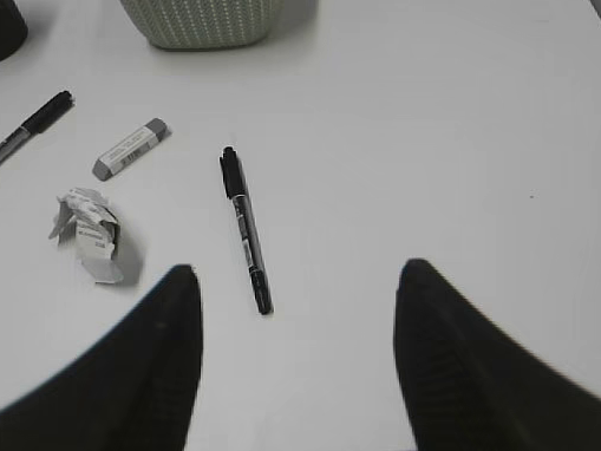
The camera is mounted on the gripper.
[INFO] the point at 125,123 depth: 47.4 cm
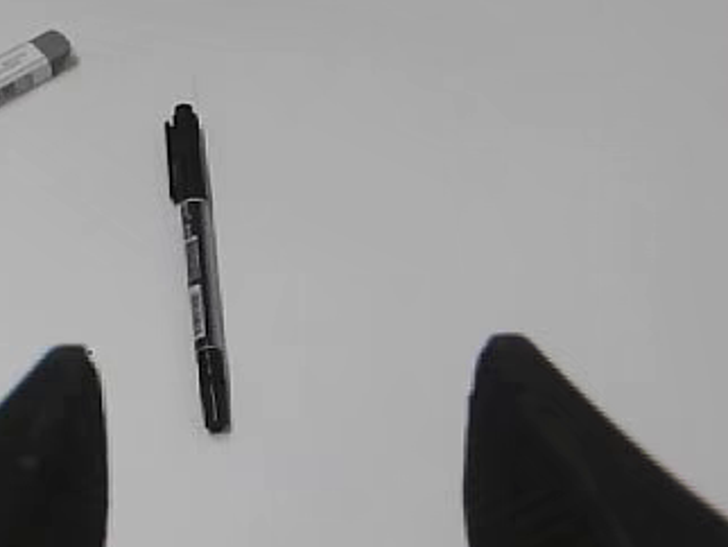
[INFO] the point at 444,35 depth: 47.8 cm
